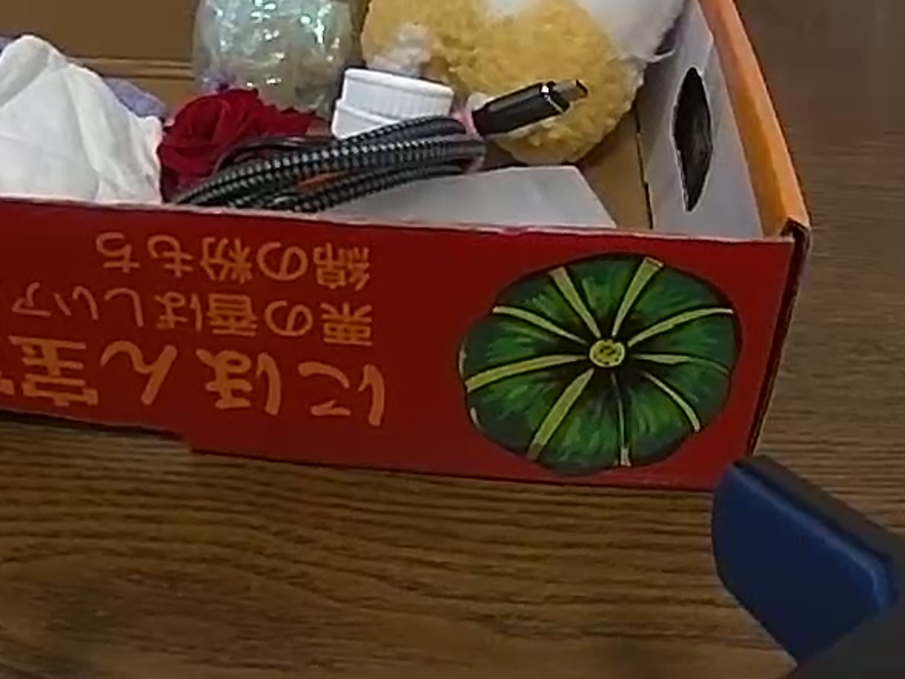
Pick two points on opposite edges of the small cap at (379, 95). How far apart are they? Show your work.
Actual size: about 2.8 cm
Edges: (337, 106), (437, 82)
Apparent size = sqrt((437 - 337)^2 + (106 - 82)^2) = 103 px
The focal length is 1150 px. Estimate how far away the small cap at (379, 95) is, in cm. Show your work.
Depth = focal length * actual size / apparent size = 1150 * 2.8 / 103 = 31.3 cm
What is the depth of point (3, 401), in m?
0.27
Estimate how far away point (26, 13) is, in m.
0.47
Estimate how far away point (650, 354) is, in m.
0.23
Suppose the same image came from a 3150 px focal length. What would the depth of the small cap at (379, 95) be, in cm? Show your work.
Depth = focal length * actual size / apparent size = 3150 * 2.8 / 103 = 85.6 cm
